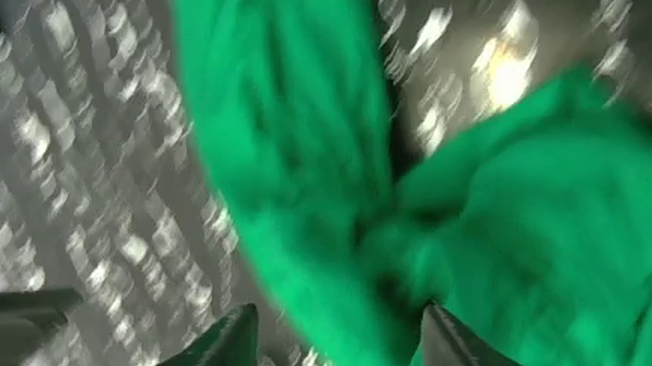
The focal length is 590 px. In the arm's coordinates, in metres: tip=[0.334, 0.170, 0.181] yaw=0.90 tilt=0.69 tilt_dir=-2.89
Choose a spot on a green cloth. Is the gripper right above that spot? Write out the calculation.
Green cloth: pixel (565, 228)
Going straight down, the gripper lands at: (527, 154)
Gap right in the image: about 0.022 m
Gap up in the image: about -0.031 m
Image right, in the arm's axes = (cos(yaw), sin(yaw)) = (cos(0.90), sin(0.90)) = (0.622, 0.783)
Image up, in the arm's axes = (-sin(yaw), cos(yaw)) = (-0.783, 0.622)
Move = gap right * image right + gap up * image up = 0.022 * (0.622, 0.783) + (-0.031) * (-0.783, 0.622) = (0.038, -0.002) m
New position = tip + move = (0.334, 0.170) + (0.038, -0.002) = (0.372, 0.168) m
Distance to move = sqrt(0.038^2 + (-0.002)^2) = 0.038 m
Lined up (within 0.02 m)? 0.038 >= 0.02, so no
